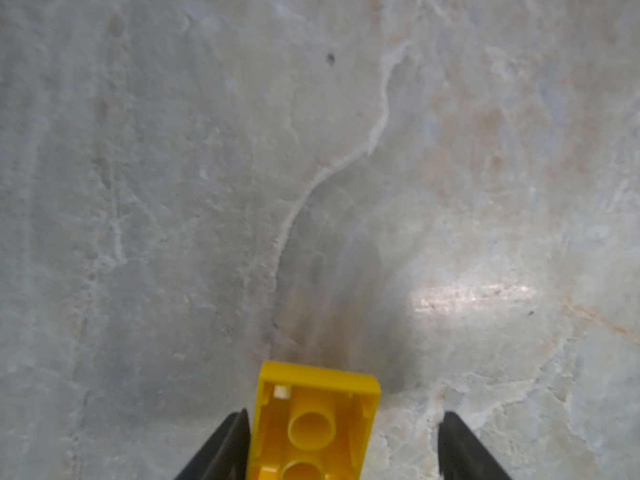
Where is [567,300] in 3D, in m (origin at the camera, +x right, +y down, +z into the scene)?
(0.082, 0.019, 0.099)

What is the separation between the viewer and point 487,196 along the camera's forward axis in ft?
0.301

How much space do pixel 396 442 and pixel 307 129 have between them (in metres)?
0.106

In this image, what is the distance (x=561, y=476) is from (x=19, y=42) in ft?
0.715

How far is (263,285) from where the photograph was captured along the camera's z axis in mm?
100

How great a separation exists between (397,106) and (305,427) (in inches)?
3.28

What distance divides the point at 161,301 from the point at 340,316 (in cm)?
5.6

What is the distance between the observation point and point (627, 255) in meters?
0.095

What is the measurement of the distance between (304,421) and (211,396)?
43 millimetres

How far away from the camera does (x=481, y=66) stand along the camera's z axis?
0.274 feet

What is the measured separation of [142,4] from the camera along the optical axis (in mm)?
83

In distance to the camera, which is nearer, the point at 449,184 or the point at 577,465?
the point at 449,184

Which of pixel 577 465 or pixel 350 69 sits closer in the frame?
pixel 350 69

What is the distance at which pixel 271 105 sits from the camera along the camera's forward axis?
88mm

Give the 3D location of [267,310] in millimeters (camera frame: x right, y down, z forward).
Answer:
(-16, 21, 102)

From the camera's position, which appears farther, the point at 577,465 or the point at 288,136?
the point at 577,465

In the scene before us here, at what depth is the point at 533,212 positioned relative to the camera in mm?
93

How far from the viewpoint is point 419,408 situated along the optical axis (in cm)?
11.1

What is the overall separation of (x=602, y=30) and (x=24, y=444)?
0.215 metres

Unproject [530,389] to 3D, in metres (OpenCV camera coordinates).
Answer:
(0.076, 0.050, 0.108)

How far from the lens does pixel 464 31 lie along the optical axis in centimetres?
8.2
